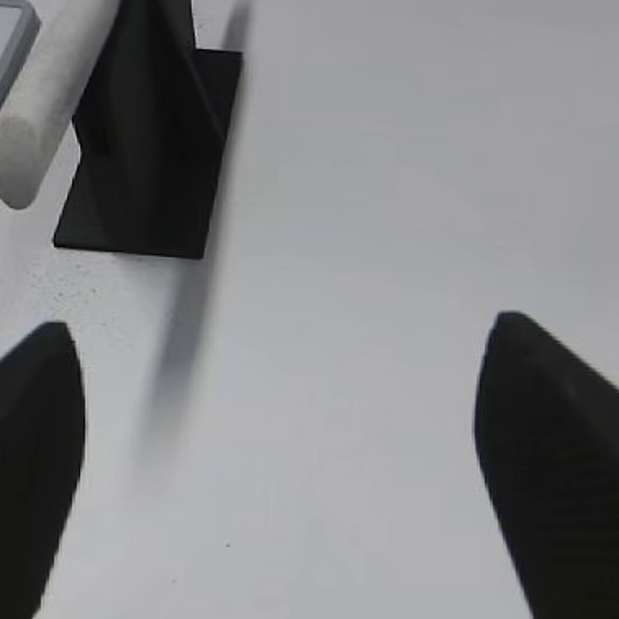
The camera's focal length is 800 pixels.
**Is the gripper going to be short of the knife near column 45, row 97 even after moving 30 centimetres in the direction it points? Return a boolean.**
False

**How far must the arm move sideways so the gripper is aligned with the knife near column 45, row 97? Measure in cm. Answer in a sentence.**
Lining my fingers up with the knife near column 45, row 97 takes a sideways move of 7.9 centimetres to the left.

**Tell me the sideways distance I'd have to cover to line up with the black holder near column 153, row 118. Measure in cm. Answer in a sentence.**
The lateral move that lines the hand up with the black holder near column 153, row 118 is 6.0 centimetres to the left.

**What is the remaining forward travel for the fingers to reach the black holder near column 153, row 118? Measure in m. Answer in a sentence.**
The black holder near column 153, row 118 lies ahead of the gripper tips, along the gripper axis, by 0.284 metres.

